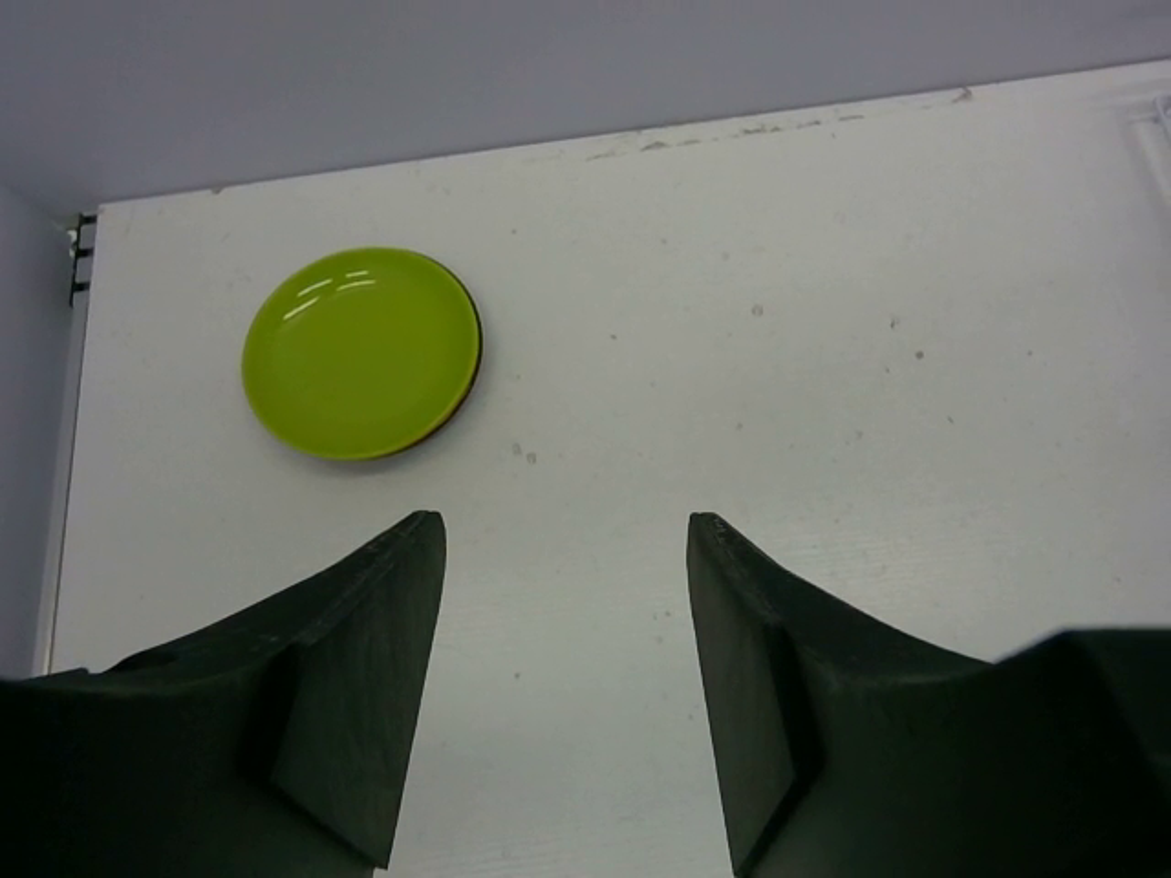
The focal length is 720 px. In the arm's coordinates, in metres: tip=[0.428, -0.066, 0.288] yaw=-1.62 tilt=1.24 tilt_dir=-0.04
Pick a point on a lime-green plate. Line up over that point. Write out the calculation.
Lime-green plate: at (361, 353)
Spot straight below the gripper: (605, 644)
Error right in the picture: about -0.156 m
Error up in the picture: about 0.184 m
Picture right, in the arm's axes = (cos(yaw), sin(yaw)) = (cos(-1.62), sin(-1.62)) = (-0.049, -0.999)
Picture up, in the arm's axes = (-sin(yaw), cos(yaw)) = (0.999, -0.049)
Move = error right * picture right + error up * picture up = -0.156 * (-0.049, -0.999) + 0.184 * (0.999, -0.049) = (0.191, 0.147) m
New position = tip + move = (0.428, -0.066) + (0.191, 0.147) = (0.619, 0.081) m
Length of the move = sqrt(0.191^2 + 0.147^2) = 0.241 m
Lined up before moving (within 0.02 m)? 0.241 >= 0.02, so no
